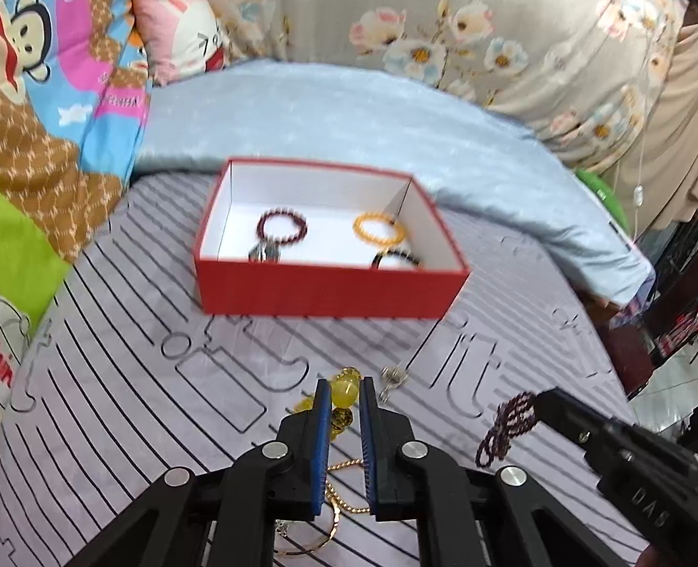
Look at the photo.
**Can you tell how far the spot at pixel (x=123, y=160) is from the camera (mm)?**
Close to 357 mm.

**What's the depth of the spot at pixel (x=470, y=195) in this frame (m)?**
Looks like 0.479 m.

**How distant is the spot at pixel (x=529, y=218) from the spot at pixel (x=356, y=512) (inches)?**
~20.9 in

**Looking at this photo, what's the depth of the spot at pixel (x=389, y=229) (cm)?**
40.5 cm, roughly.

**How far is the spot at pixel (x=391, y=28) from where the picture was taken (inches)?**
The spot at pixel (x=391, y=28) sits about 33.5 in away.

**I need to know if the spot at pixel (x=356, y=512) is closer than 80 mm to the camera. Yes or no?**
No

